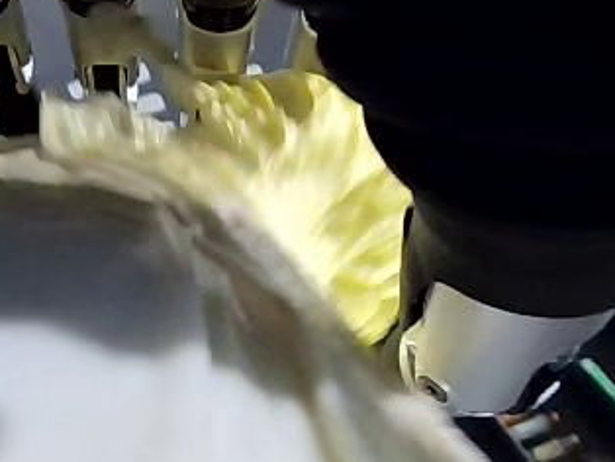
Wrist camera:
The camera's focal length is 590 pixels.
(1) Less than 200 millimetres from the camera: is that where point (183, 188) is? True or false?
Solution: true
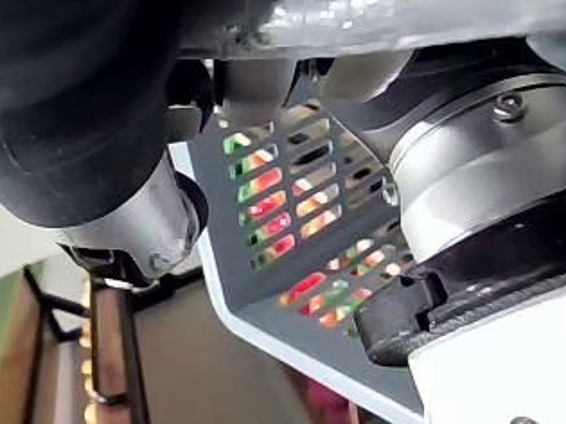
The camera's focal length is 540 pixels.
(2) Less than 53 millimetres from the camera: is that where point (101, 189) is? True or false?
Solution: false
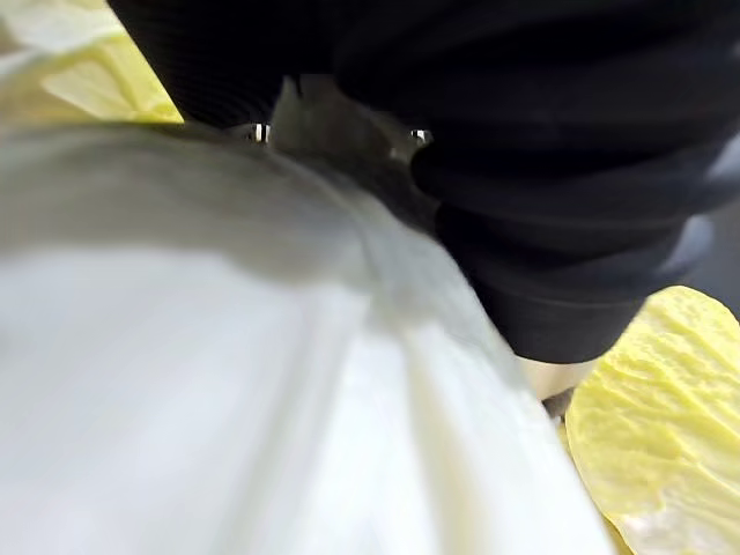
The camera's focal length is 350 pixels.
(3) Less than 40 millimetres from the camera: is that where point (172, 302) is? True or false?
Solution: false
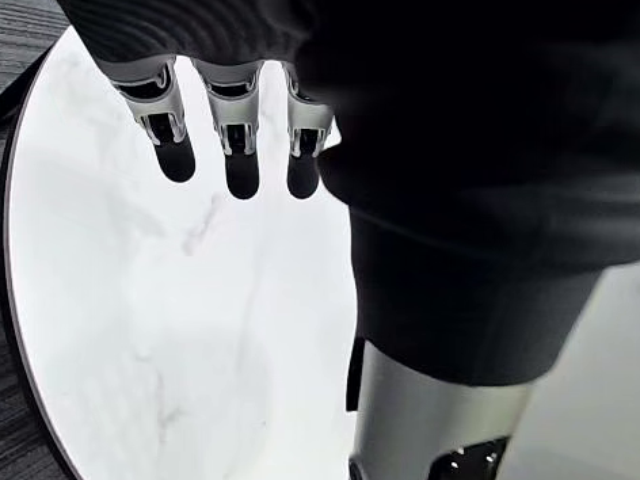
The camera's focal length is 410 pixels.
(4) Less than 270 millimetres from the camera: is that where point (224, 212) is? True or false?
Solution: false
